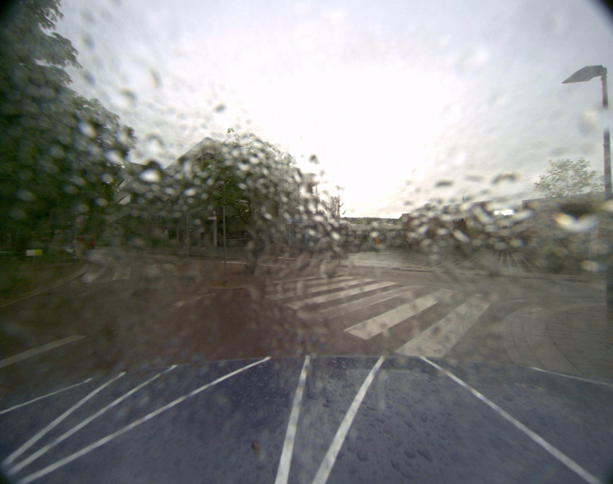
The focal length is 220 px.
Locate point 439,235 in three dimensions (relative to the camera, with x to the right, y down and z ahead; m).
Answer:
(37.70, -1.95, 62.78)

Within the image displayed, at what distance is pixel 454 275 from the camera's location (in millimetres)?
13581

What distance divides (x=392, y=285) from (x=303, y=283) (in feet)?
12.6

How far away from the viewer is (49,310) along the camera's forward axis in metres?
5.56

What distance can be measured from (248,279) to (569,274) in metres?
20.4

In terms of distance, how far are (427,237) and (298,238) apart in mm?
41163

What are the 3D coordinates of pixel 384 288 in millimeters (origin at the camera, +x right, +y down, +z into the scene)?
(3102, 1846, 8821)

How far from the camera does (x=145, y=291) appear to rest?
24.2ft

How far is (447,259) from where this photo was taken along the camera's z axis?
6160cm

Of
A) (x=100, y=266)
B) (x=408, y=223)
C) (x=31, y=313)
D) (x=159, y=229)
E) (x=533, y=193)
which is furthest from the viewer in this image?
(x=408, y=223)

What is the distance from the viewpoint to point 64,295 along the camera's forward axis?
23.0 feet

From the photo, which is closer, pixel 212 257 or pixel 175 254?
pixel 212 257

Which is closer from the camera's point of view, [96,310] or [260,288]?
[96,310]

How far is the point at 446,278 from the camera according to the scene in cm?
1212

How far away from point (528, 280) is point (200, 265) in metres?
19.3

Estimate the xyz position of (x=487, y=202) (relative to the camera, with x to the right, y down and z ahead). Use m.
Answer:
(52.40, -11.49, 64.11)

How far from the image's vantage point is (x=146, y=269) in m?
12.7

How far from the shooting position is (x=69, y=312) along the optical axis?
531 cm

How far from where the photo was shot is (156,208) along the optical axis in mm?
41546

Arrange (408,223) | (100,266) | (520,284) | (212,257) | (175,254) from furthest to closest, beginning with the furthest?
(408,223) > (175,254) > (212,257) > (100,266) > (520,284)

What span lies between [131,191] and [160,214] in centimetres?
557

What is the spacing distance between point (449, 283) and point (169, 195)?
134 ft

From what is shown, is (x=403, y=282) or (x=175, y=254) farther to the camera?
(x=175, y=254)
